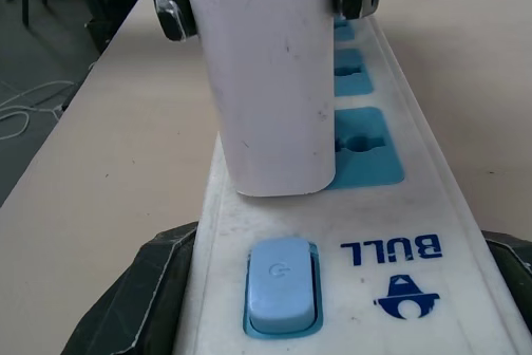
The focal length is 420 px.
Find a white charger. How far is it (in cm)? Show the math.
Location: (267, 72)
Endpoints: (207, 71), (333, 69)
Span in the image = √((333 − 207)² + (71 − 69)²) = 126 px
True span ≈ 2.3 cm
Depth = focal length × true span / span in the image = 420 × 2.3 / 126 = 7.7 cm
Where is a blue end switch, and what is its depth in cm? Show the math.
Location: (278, 282)
Endpoints: (282, 238), (282, 337)
Span in the image = 337 − 238 = 99 px
True span ≈ 1.7 cm
Depth = focal length × true span / span in the image = 420 × 1.7 / 99 = 7.2 cm
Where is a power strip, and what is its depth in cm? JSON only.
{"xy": [388, 261], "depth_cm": 7.4}
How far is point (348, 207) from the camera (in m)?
0.084
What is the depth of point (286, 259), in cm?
7.2
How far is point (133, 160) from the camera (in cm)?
17.3
